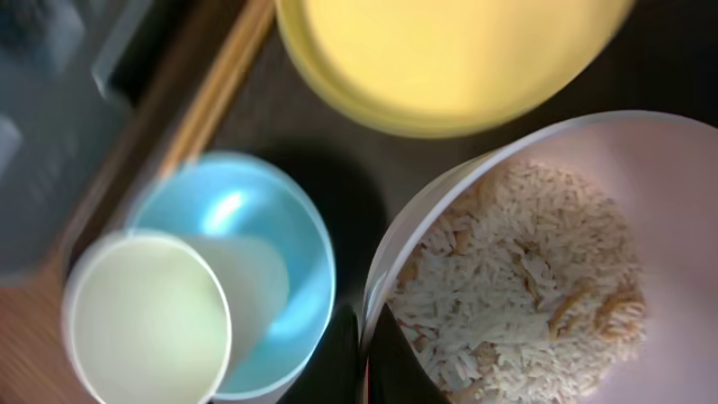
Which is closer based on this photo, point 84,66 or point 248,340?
point 248,340

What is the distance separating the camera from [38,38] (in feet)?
0.596

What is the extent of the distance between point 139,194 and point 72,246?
62mm

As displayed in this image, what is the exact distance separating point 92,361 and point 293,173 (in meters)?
0.132

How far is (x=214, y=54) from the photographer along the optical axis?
230 mm

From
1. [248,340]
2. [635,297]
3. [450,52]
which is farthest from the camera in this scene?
[450,52]

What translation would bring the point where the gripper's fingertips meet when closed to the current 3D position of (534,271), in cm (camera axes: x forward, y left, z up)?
(3.0, -6.2, 1.1)

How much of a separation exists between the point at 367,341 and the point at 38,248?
291 millimetres

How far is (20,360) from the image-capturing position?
26.6 cm

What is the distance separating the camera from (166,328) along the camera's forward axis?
0.151 metres

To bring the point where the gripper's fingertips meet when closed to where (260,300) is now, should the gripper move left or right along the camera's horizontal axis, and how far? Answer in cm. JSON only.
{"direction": "left", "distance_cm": 4.5}

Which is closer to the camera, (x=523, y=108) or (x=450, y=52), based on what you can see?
(x=523, y=108)

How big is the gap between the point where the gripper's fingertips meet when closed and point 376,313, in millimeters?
21

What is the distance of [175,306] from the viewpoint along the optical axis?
0.494 ft

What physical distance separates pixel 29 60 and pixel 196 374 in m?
0.178

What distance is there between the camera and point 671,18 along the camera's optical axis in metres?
0.183

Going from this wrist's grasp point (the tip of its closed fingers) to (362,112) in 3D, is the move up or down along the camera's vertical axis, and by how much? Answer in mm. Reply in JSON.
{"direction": "up", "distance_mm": 83}

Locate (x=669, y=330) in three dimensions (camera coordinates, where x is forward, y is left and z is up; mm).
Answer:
(118, -102, -42)

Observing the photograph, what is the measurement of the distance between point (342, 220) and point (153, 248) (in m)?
0.103

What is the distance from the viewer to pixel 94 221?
0.809 feet

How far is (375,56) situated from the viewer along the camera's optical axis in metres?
0.208

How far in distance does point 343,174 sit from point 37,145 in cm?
18.0

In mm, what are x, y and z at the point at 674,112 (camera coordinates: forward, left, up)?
(183, -162, 44)

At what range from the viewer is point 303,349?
0.641 ft

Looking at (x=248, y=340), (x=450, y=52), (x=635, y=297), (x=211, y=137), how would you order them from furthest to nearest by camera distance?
(x=211, y=137)
(x=450, y=52)
(x=248, y=340)
(x=635, y=297)

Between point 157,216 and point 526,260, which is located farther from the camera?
point 157,216

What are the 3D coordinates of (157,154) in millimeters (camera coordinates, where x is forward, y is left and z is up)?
(239, 131, 30)
